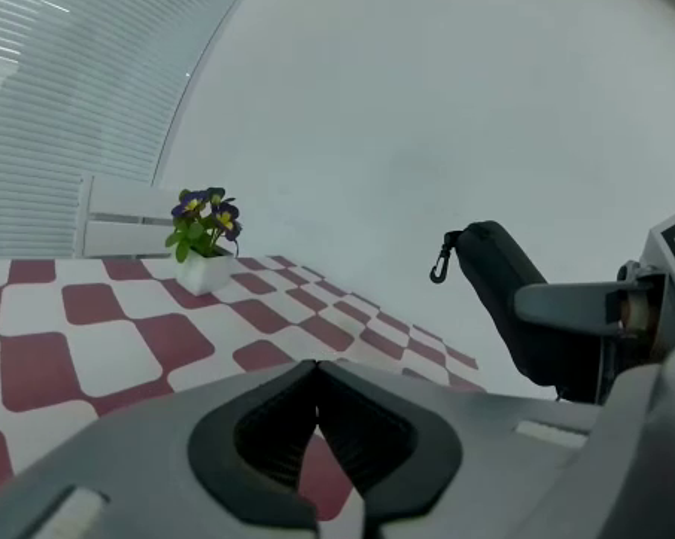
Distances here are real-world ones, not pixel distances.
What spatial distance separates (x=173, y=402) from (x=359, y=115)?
0.740 meters

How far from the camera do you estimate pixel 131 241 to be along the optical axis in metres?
0.523

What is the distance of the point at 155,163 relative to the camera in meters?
0.529

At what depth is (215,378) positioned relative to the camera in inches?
7.01

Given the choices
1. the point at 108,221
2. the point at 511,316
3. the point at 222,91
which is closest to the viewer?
the point at 511,316

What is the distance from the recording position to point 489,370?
516 millimetres

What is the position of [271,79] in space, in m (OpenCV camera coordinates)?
(-0.238, -0.728, 0.670)

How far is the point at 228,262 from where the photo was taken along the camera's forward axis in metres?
0.311

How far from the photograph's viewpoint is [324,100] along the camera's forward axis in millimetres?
615

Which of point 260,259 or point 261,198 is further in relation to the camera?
point 261,198

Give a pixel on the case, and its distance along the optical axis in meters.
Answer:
[501,298], 0.154 meters

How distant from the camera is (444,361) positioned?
42.1cm

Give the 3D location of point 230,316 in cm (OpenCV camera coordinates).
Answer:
(-14.2, 6.5, 27.8)

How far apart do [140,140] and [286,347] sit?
723 mm

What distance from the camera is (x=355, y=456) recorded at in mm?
82

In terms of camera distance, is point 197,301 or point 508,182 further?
point 508,182

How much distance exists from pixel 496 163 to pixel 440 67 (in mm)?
331

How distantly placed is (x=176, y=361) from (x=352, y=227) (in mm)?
530
